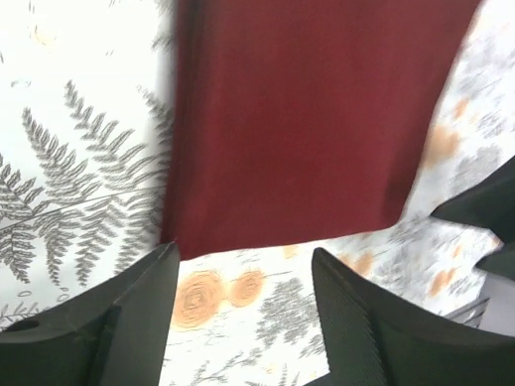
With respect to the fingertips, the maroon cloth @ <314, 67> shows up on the right side of the frame.
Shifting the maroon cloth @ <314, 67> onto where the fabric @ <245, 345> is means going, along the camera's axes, 0.036 m left, 0.173 m down and 0.079 m forward.
